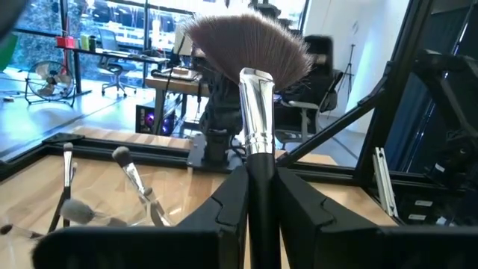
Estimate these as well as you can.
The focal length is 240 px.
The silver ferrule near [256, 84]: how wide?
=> Best guess: 0.6 inches.
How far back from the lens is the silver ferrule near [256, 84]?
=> Estimated at 4.5 inches.
